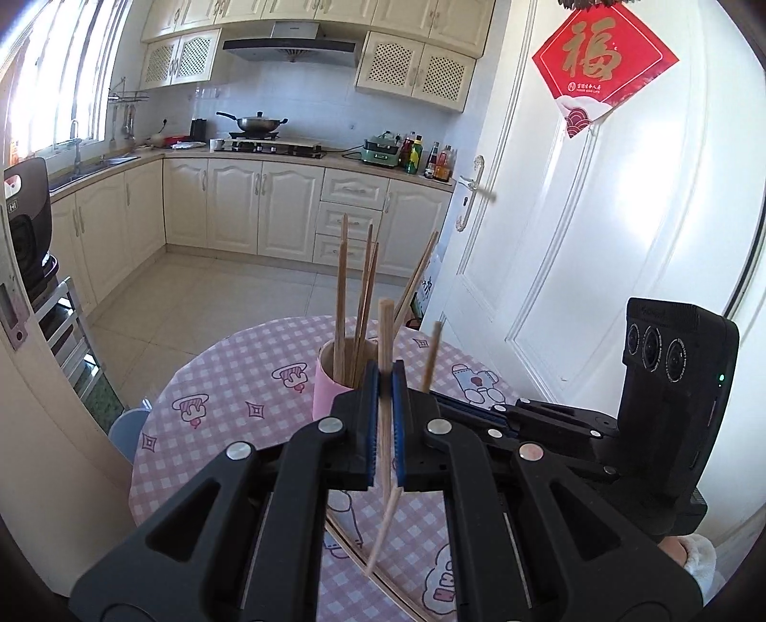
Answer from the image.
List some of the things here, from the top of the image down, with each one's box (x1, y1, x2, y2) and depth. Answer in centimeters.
white door: [356, 32, 424, 96]; 151.0 cm
white door: [412, 45, 475, 112]; 158.4 cm
green kitchen appliance: [361, 131, 401, 168]; 173.3 cm
gas stove: [220, 133, 325, 159]; 170.9 cm
white door: [163, 158, 207, 248]; 156.4 cm
white door: [207, 159, 262, 255]; 165.1 cm
white door: [125, 161, 166, 266]; 139.7 cm
white door: [258, 162, 324, 262]; 176.1 cm
white door: [378, 180, 451, 277]; 183.3 cm

